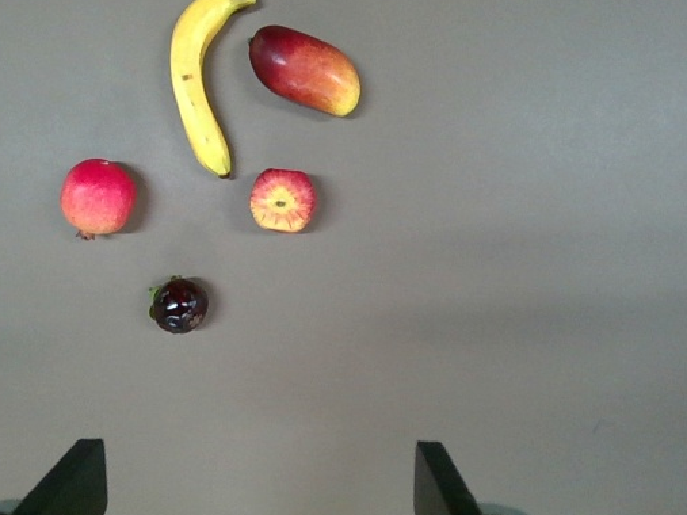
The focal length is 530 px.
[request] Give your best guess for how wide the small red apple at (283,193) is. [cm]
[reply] 6.3
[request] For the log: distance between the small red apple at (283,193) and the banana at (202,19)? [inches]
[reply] 7.7
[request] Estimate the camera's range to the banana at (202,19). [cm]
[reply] 52.6
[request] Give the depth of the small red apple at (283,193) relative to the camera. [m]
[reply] 0.519
